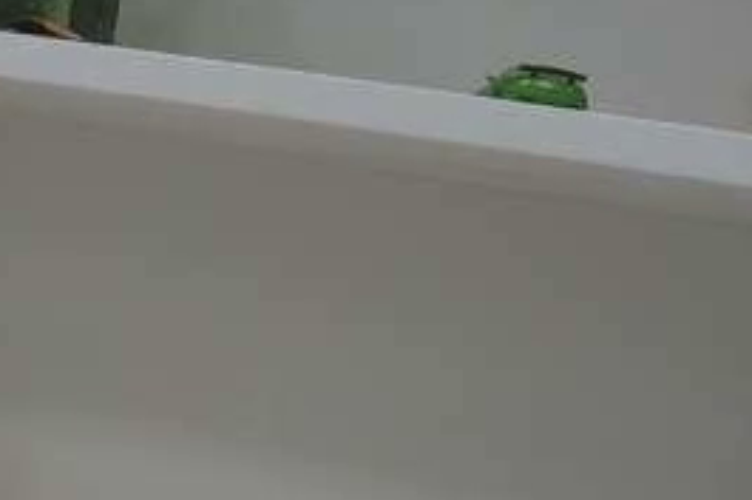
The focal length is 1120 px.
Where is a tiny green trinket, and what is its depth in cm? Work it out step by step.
Pixel: (534, 78)
Edges: (491, 77), (586, 91)
Size in the image = √((586 - 491)² + (91 - 77)²) = 96 px
Real size ≈ 4.1 cm
Depth = focal length · real size / size in the image = 1120 · 4.1 / 96 = 47.8 cm
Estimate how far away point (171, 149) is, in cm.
68.4
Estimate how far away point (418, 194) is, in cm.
65.0
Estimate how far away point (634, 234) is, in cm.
62.4
